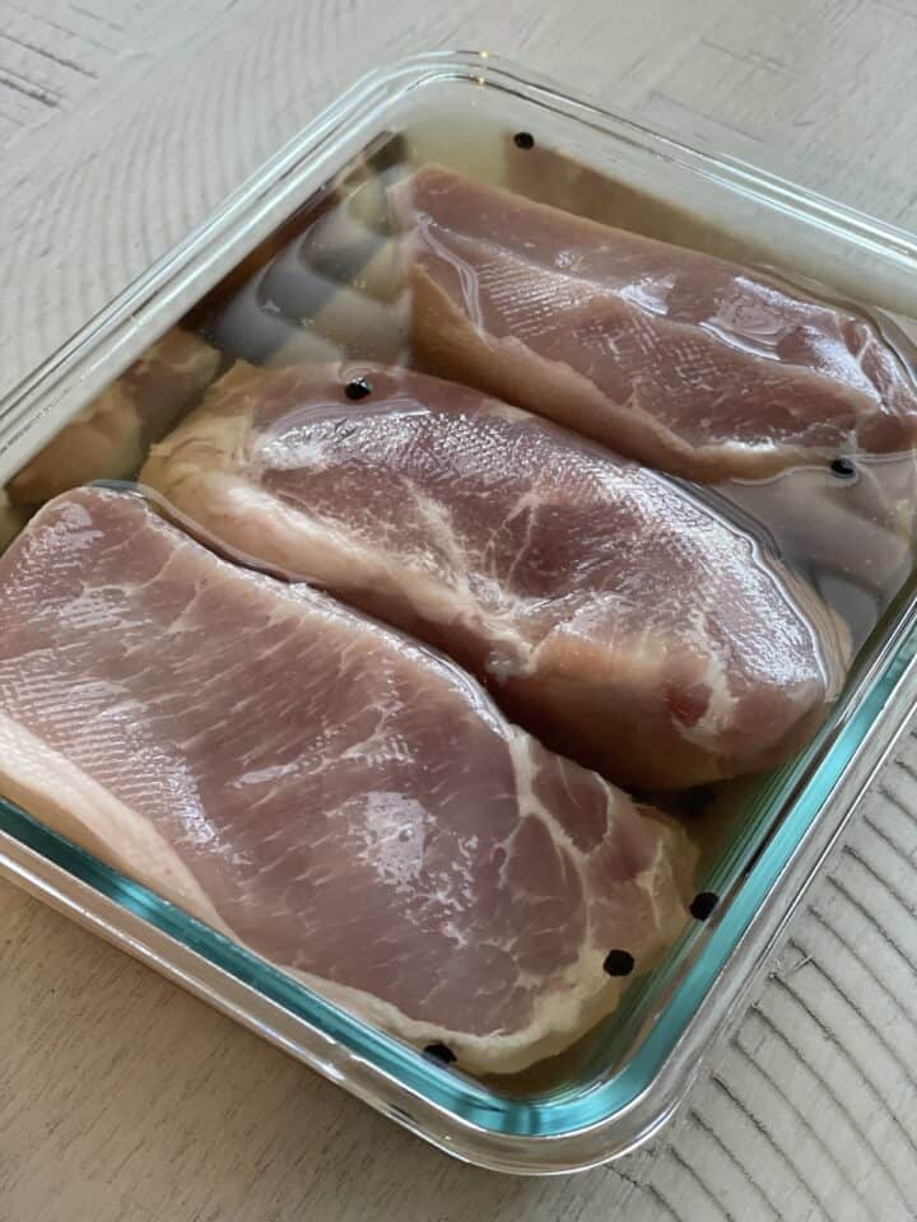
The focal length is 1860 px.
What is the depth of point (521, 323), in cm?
36.3
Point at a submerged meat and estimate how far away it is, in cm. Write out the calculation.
Pixel: (517, 564)
Opposite edges: (196, 411), (823, 712)
Apparent size = sqrt((823 - 196)^2 + (712 - 411)^2) = 696 px
Physical size: about 12.5 cm
Depth = focal length * physical size / apparent size = 1860 * 12.5 / 696 = 33.4 cm
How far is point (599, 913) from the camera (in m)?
0.31
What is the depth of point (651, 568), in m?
0.33
